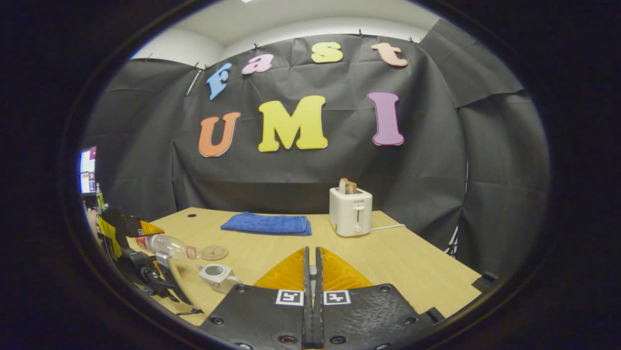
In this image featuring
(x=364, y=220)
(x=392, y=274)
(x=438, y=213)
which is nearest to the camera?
(x=392, y=274)

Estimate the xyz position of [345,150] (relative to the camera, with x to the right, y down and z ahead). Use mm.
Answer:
(162, -126, 709)

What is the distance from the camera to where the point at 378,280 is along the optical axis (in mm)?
251

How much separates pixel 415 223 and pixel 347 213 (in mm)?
434

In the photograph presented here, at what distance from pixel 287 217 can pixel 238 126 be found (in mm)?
650

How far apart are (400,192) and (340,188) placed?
31.2cm

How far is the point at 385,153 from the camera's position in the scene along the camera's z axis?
2.176ft

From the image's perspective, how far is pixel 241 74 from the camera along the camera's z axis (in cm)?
85.8

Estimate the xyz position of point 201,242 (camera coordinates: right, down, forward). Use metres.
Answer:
(-0.395, 0.270, 0.420)

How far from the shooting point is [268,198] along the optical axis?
2.603 ft

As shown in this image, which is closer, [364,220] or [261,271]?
[261,271]

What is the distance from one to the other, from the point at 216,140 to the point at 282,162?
0.49 meters

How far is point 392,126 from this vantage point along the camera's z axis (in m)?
0.62

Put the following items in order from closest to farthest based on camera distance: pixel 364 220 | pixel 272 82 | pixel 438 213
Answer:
pixel 364 220
pixel 438 213
pixel 272 82

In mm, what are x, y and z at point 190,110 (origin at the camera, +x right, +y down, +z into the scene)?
(-972, -589, 899)

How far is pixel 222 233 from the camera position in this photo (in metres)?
0.51

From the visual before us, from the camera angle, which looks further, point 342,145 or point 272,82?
point 272,82

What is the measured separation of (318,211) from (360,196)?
0.33 meters

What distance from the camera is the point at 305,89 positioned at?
763 mm

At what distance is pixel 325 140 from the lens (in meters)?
0.74

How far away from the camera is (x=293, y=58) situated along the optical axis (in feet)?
2.58

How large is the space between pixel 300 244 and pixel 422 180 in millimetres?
618

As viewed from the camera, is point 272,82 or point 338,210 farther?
point 272,82
